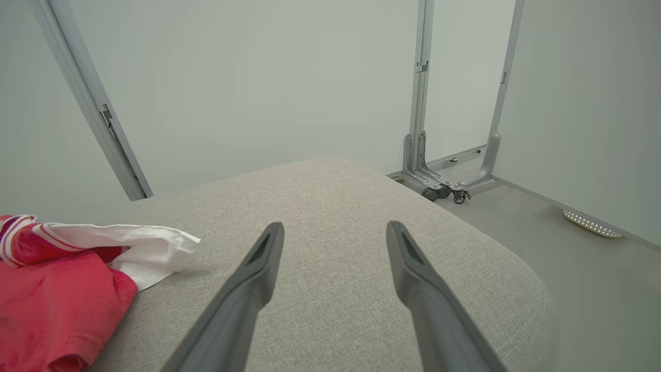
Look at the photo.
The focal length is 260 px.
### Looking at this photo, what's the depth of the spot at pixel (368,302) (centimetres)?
Close to 23.5 centimetres.

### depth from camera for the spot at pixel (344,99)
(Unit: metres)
It's about 0.889 metres away.

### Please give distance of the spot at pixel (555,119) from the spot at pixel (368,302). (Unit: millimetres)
approx 884 millimetres

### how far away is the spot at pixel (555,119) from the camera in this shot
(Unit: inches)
28.9 inches from the camera.

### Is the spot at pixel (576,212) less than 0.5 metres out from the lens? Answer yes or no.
No.

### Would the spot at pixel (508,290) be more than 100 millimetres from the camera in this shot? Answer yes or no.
Yes.

